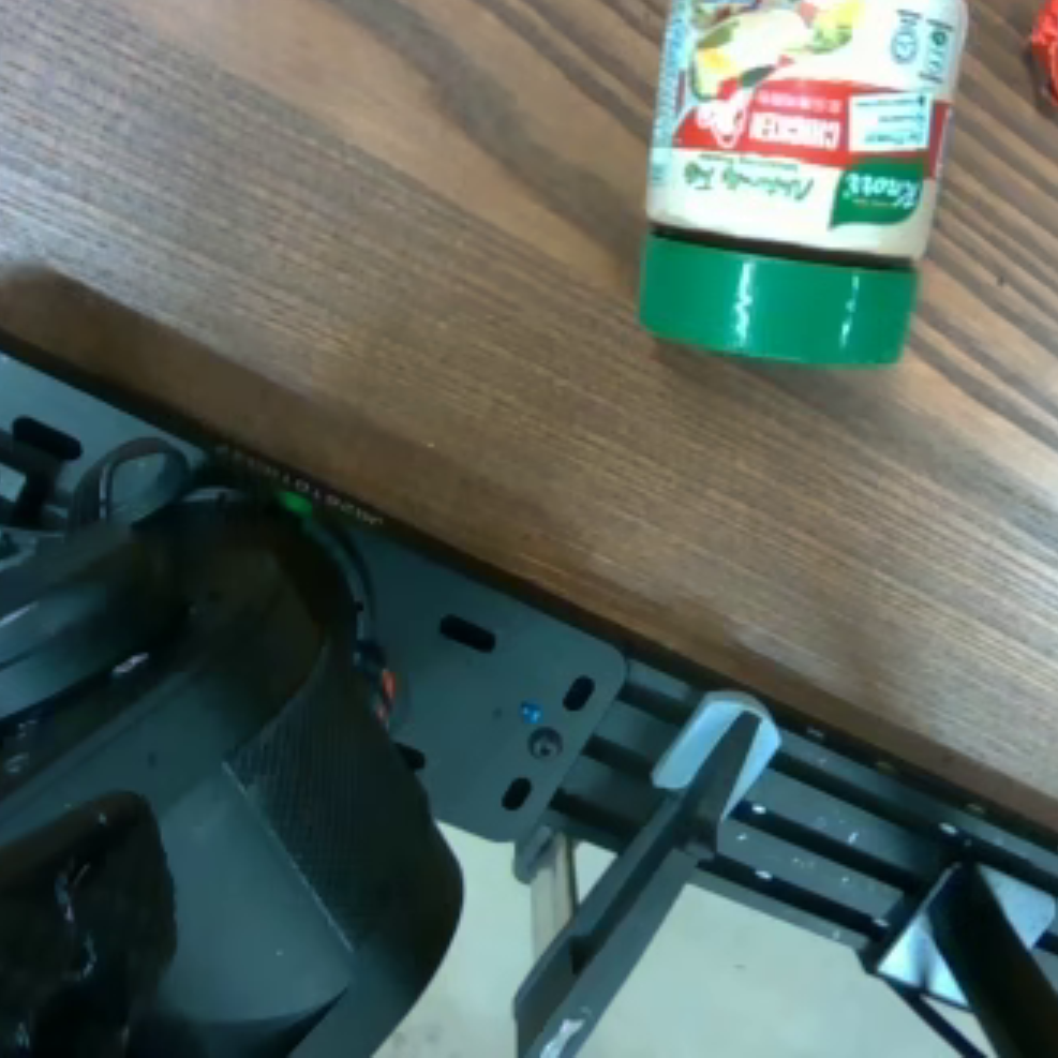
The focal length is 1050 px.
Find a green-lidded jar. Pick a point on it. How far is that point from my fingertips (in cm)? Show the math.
Where the fingertips would meet: pixel (662, 851), depth ≈ 9.5 cm
Green-lidded jar: pixel (818, 27), depth ≈ 20.9 cm
Ahead = object depth - fingertip depth = 20.9 - 9.5 = 11.4 cm
Right of the fingertips ≈ 3.0 cm
Down from the fingertips ≈ -12.5 cm
Straight-line distance = sqrt(ahead^2 + right^2 + down^2) = sqrt(11.4^2 + 3.0^2 + (-12.5)^2) = 17.2 cm
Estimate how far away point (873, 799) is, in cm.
32.3
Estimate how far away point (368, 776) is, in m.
0.151
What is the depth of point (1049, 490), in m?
0.321
